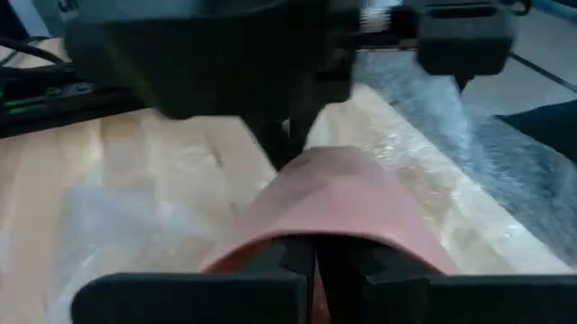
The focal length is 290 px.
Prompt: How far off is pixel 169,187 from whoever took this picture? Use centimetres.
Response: I'd estimate 23.0 centimetres.

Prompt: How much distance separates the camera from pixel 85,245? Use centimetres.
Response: Looks like 19.2 centimetres.

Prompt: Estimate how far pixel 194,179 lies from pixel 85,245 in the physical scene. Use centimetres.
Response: About 8.4 centimetres.

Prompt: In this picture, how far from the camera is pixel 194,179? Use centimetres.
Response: Estimated at 23.6 centimetres.

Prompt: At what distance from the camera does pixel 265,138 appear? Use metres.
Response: It's 0.171 metres away.

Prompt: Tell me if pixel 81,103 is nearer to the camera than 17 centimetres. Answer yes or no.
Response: no

